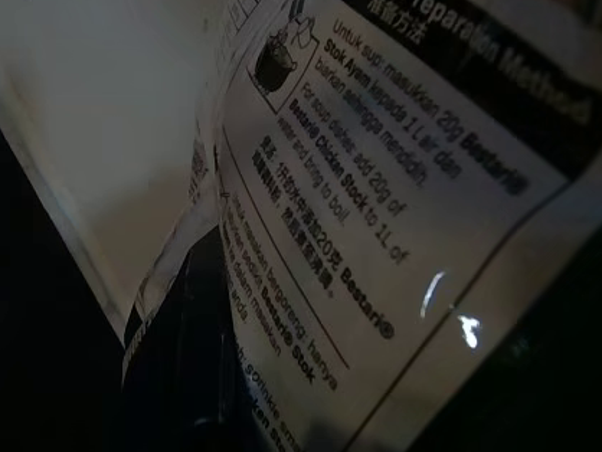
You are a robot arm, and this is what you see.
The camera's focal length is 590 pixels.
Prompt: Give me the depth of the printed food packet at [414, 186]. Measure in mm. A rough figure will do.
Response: 59

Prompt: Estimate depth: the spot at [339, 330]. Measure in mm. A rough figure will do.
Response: 61

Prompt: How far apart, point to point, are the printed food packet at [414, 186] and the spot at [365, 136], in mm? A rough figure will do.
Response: 8

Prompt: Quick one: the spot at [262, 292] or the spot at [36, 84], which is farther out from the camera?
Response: spot at [36, 84]

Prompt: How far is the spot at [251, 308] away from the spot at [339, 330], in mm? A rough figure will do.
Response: 13

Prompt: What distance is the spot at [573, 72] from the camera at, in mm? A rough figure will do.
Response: 54

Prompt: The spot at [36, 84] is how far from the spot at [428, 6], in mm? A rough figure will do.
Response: 612

